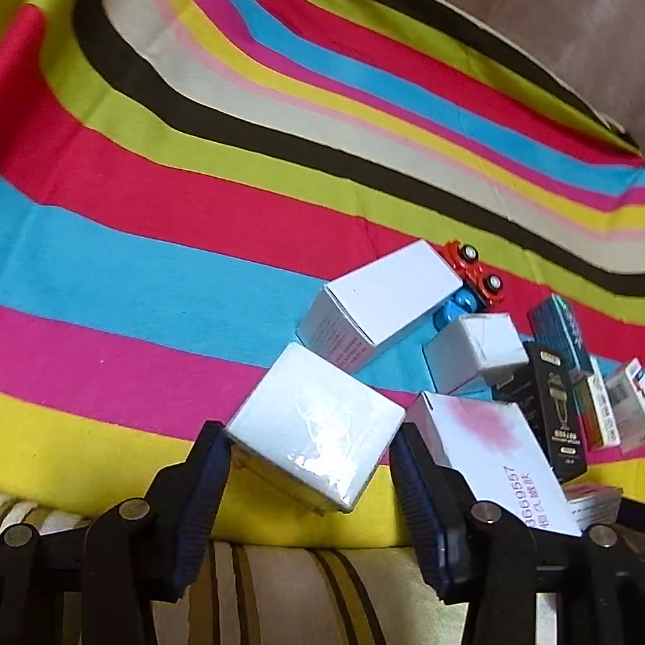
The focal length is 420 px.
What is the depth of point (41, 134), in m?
0.19
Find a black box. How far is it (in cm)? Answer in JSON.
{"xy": [540, 386], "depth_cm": 20.8}
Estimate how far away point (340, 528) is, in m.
0.17
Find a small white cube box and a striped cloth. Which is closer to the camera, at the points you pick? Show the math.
Small white cube box: at (313, 428), depth ≈ 10.8 cm
Striped cloth: at (208, 119), depth ≈ 28.7 cm
Depths: 10.8 < 28.7
Closer: small white cube box
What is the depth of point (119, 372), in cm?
16.9
